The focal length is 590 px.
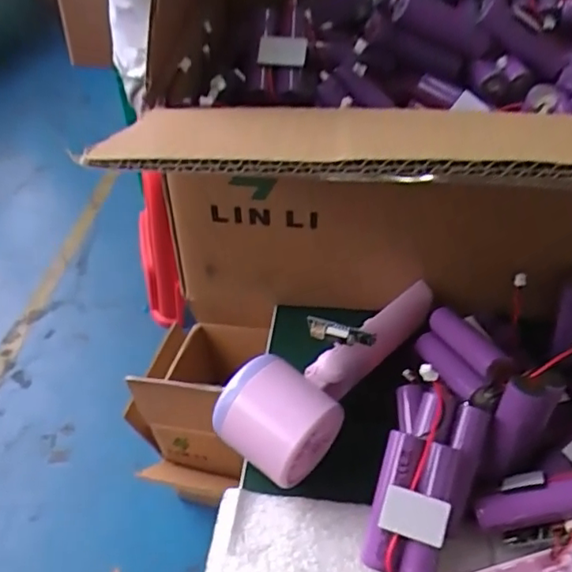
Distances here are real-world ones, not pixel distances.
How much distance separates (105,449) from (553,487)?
39.65 inches

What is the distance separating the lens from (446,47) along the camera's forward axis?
0.401 metres

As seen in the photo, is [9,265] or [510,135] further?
[9,265]

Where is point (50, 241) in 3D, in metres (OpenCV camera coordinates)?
(-0.621, -0.118, 1.546)

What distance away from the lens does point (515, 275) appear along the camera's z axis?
0.370 m

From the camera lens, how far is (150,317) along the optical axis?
137.7cm

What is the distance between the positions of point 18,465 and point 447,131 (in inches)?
42.77

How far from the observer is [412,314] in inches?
15.48

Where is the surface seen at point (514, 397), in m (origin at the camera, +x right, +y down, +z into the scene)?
(0.119, 0.058, 0.305)

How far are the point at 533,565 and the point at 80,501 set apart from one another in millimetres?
960

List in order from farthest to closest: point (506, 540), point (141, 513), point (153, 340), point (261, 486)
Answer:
1. point (153, 340)
2. point (141, 513)
3. point (261, 486)
4. point (506, 540)

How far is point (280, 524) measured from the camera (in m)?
0.314

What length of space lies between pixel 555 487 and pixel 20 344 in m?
1.256

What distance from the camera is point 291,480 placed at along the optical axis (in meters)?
0.316

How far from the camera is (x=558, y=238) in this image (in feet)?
1.177

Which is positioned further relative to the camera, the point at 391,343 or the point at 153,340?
the point at 153,340

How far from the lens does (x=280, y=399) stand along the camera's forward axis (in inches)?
12.87

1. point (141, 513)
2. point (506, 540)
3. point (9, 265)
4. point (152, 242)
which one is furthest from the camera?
point (9, 265)

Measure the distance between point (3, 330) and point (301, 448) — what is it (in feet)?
3.758

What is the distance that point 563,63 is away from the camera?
15.51 inches

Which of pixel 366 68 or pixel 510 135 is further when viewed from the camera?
pixel 366 68

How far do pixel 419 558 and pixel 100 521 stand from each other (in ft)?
2.988

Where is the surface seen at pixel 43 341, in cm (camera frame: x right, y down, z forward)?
(-55.6, 12.7, 134.0)
